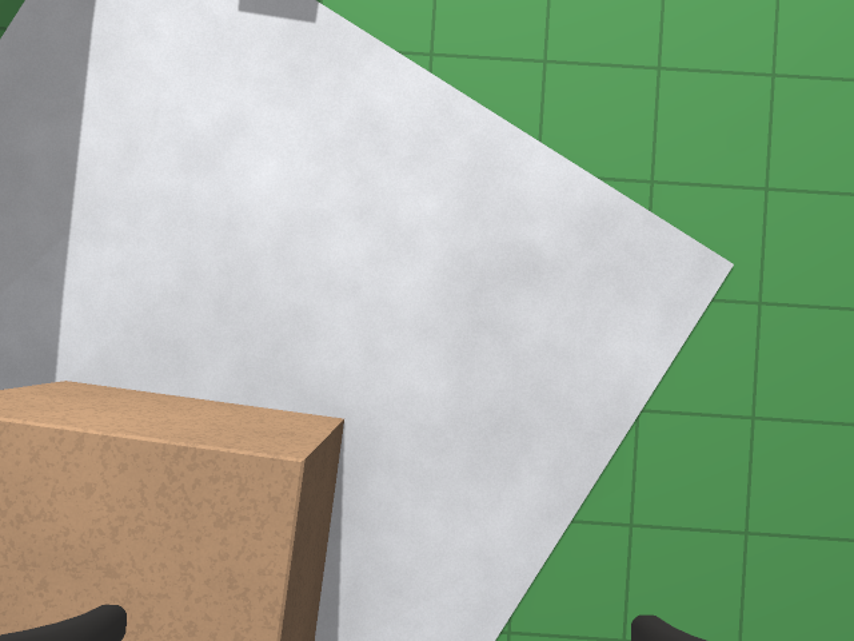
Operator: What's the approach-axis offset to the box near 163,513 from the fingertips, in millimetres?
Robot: about 35 mm
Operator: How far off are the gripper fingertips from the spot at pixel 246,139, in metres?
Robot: about 0.190 m
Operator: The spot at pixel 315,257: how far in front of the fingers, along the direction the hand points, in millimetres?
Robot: about 115 mm
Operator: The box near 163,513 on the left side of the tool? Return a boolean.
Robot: true
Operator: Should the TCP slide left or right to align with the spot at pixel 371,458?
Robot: left
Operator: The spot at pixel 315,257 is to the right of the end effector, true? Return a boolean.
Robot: false
